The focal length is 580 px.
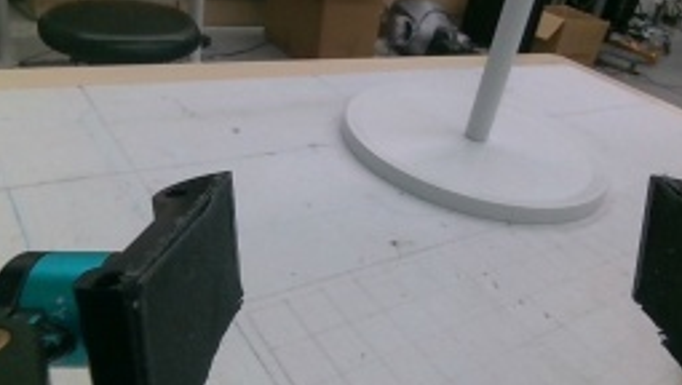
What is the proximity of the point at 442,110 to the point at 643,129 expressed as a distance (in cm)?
24.2

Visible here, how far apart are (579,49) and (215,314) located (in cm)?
301.6

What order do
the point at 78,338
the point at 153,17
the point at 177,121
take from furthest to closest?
the point at 153,17 > the point at 177,121 > the point at 78,338

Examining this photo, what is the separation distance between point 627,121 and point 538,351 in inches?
16.21

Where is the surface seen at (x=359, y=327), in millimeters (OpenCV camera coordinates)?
(9, 61, 265)

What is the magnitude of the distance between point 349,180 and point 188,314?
0.303 metres

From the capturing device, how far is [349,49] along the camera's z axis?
2.481 m

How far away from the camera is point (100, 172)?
34.3 centimetres

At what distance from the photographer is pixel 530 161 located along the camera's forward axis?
42.8 centimetres

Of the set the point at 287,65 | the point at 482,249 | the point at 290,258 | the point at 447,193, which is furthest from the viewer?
the point at 287,65

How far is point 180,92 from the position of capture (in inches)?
18.16

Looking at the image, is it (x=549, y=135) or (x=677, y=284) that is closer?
(x=677, y=284)

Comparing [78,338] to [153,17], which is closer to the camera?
[78,338]

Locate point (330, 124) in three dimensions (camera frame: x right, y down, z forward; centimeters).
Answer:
(-0.7, -5.3, 45.5)

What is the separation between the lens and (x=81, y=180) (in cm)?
33.3

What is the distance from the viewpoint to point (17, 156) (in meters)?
0.344

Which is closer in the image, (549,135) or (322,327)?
(322,327)

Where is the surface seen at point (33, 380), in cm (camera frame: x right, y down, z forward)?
(-2.9, 1.8, 5.7)

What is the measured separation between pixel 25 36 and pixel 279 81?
6.186 ft

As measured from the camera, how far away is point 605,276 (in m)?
0.331

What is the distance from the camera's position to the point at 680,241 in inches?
3.45

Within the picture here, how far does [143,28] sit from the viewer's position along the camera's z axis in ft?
4.018

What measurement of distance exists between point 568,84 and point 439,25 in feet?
7.105
